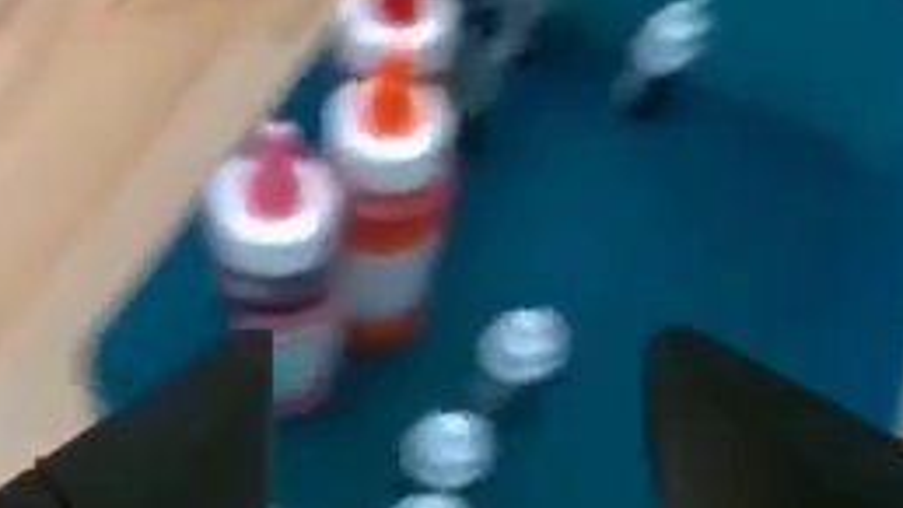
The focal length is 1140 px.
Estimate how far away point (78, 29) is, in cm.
41.6
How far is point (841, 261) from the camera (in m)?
0.382
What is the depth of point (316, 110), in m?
0.329
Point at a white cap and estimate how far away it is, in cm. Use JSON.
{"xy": [523, 338], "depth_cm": 32.0}
